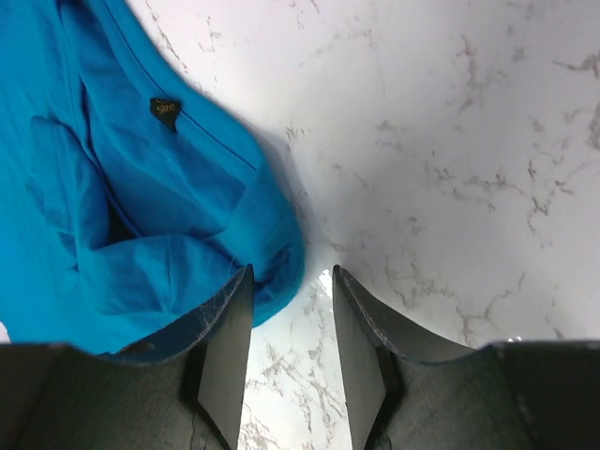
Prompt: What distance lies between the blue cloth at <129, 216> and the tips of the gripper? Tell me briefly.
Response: The blue cloth at <129, 216> lies roughly 12.7 cm from the fingertips.

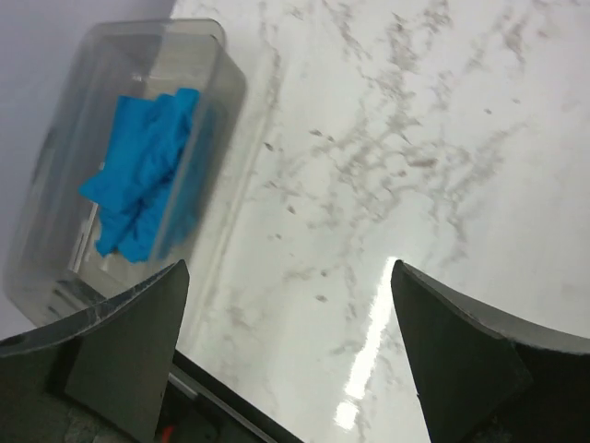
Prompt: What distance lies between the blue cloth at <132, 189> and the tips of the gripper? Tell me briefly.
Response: The blue cloth at <132, 189> lies roughly 38.7 cm from the fingertips.

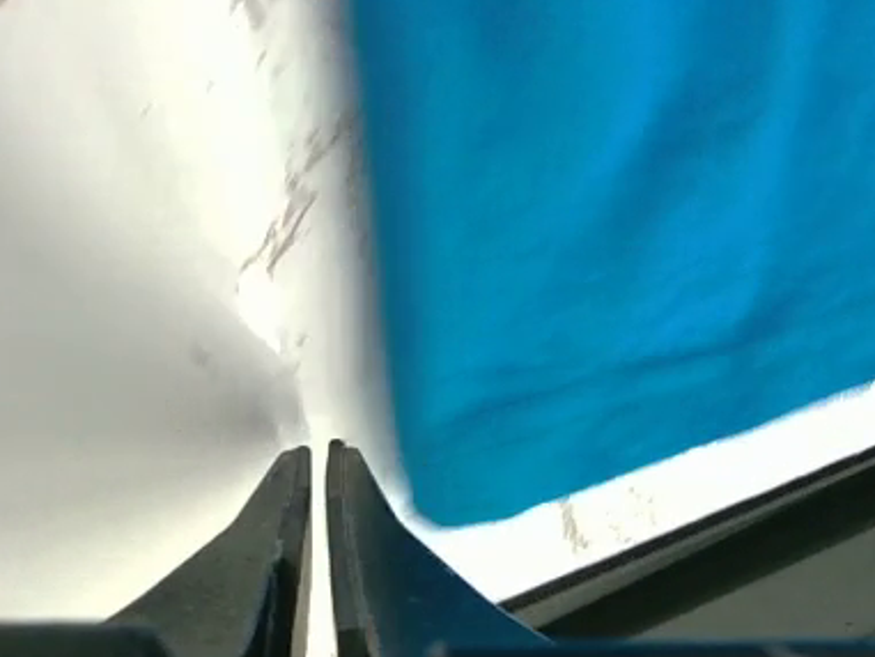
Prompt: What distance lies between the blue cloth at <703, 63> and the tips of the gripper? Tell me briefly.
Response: The blue cloth at <703, 63> lies roughly 9.6 cm from the fingertips.

